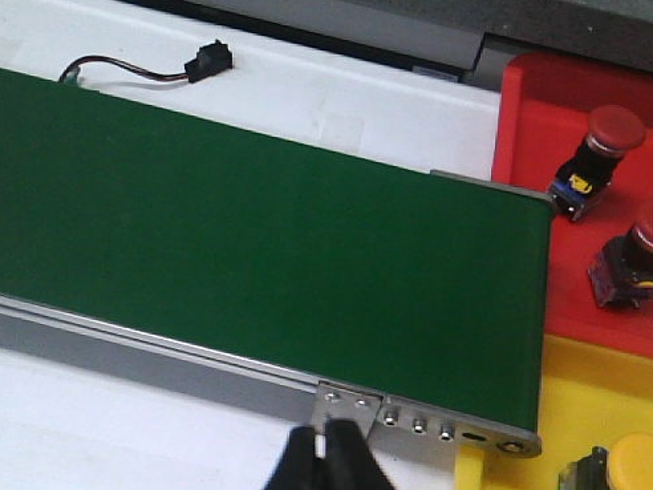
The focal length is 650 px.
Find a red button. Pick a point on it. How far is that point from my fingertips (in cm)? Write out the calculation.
Where the fingertips would meet: at (335, 476), depth ≈ 11.7 cm
Red button: at (616, 126), depth ≈ 42.4 cm
Ahead = object depth - fingertip depth = 42.4 - 11.7 = 30.7 cm
Right of the fingertips ≈ 18.9 cm
Down from the fingertips ≈ -14.1 cm
Straight-line distance = sqrt(ahead^2 + right^2 + down^2) = sqrt(30.7^2 + 18.9^2 + (-14.1)^2) = 38.7 cm
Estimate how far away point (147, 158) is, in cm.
38.7
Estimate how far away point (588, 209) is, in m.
0.473
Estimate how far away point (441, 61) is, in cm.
55.1
